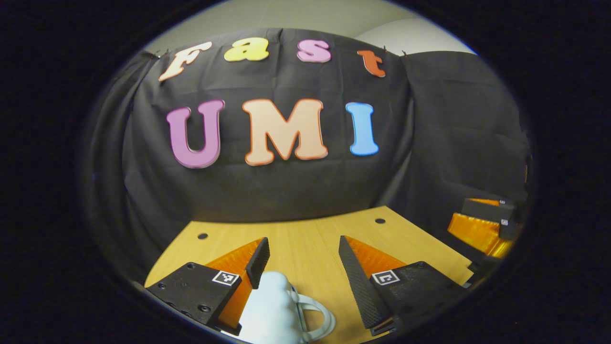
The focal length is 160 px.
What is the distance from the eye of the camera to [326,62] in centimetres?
54.2

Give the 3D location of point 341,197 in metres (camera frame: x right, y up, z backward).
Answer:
(0.181, -0.126, -0.748)

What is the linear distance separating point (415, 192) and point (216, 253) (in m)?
1.06

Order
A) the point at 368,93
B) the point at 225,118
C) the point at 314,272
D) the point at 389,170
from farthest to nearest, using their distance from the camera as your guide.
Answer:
1. the point at 389,170
2. the point at 368,93
3. the point at 225,118
4. the point at 314,272

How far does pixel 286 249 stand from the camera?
1.599ft

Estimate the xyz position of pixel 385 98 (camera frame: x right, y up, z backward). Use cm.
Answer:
(45.1, 48.7, -66.4)

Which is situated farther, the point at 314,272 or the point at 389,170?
the point at 389,170

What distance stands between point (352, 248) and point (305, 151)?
0.56 metres

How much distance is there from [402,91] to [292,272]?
1165mm

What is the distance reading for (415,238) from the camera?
1.512 ft

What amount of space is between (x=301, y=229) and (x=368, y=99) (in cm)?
77.9

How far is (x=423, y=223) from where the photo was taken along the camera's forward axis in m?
0.72

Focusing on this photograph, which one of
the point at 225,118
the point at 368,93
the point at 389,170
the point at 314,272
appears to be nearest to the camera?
the point at 314,272

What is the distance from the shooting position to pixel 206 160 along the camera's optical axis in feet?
1.76

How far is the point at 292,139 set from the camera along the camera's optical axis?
604mm

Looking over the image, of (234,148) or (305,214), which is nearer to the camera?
(234,148)

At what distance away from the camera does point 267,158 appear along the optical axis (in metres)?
0.60

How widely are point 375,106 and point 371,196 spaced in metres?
0.56

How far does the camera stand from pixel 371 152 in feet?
2.36

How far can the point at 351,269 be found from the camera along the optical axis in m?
0.09

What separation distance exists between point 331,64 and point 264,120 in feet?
1.54

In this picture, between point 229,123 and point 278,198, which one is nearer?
point 229,123

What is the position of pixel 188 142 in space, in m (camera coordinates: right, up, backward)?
(-0.493, 0.156, -0.493)
